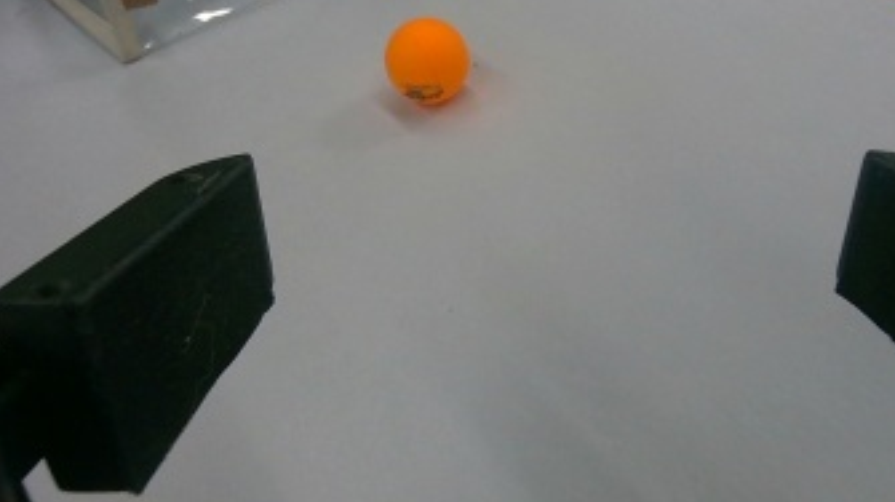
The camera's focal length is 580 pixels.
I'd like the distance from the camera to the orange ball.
26.5 cm
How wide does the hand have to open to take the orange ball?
3.9 cm
